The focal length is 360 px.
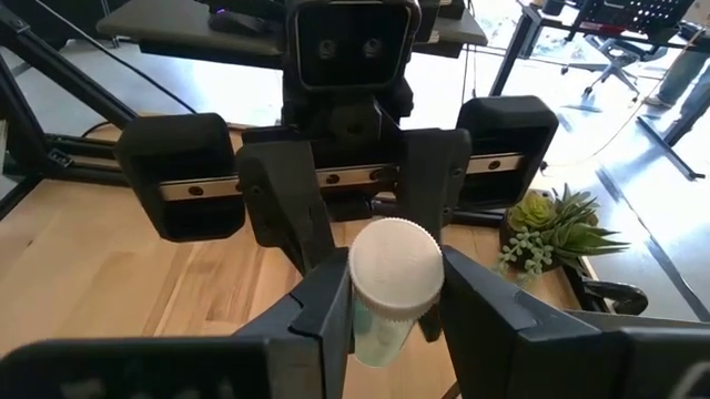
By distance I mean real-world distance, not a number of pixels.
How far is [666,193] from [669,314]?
40.43 inches

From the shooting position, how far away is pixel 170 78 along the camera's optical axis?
716 millimetres

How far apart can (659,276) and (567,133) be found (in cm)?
122.6

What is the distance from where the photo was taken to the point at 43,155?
1.498 feet

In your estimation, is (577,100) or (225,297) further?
(577,100)

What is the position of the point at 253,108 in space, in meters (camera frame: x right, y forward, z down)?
(-0.207, 0.684, -0.177)

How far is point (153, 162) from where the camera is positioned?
0.457ft

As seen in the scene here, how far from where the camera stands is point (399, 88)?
0.17 metres

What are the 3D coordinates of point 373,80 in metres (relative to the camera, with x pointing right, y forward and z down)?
(0.005, 0.160, -0.053)

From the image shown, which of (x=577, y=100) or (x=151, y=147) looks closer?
(x=151, y=147)

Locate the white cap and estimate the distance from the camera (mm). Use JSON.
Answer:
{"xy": [396, 264], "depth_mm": 95}

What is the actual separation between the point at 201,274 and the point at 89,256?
0.13 meters

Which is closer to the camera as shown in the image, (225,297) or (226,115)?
(225,297)

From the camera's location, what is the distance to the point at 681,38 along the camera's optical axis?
6.117 feet

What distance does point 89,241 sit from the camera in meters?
0.42

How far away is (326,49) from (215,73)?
70.8 cm

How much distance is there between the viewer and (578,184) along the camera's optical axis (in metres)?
2.17

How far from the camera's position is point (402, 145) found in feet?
0.54
